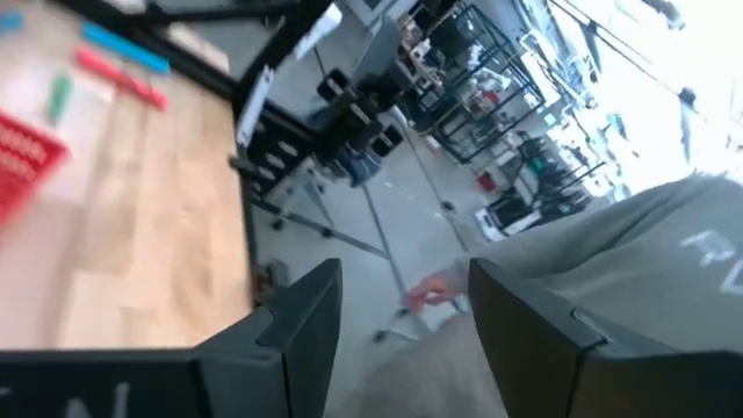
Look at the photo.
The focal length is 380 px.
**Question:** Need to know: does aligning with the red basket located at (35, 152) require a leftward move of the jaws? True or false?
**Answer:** true

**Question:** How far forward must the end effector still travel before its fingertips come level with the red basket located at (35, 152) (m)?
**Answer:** about 0.253 metres

